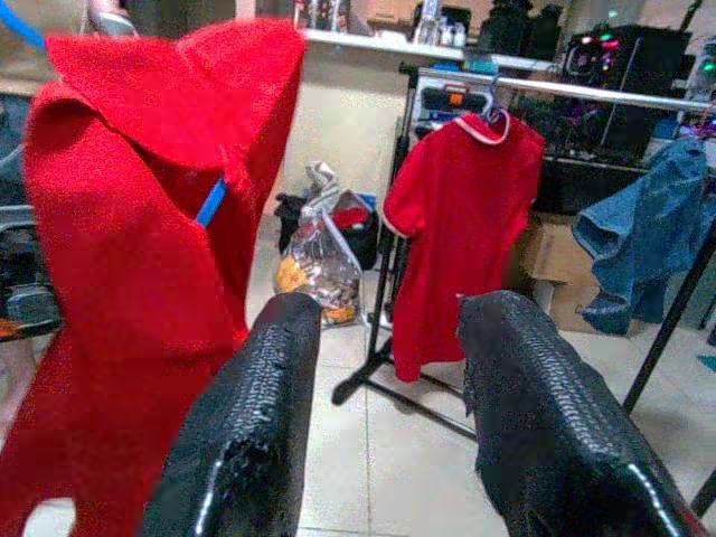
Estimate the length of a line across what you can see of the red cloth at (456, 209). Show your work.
Physical size ≈ 60.6 cm
Opposite edges: (394, 357), (492, 126)
Size in pixels = sqrt((492 - 394)^2 + (357 - 126)^2) = 251 px
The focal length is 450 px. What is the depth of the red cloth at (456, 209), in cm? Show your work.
Depth = focal length * physical size / size in pixels = 450 * 60.6 / 251 = 108.6 cm
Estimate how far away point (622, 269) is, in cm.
81.2
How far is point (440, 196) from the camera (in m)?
1.03
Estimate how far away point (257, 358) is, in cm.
7.0
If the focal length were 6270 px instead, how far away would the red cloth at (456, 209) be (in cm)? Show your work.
Depth = focal length * physical size / size in pixels = 6270 * 60.6 / 251 = 1513.8 cm
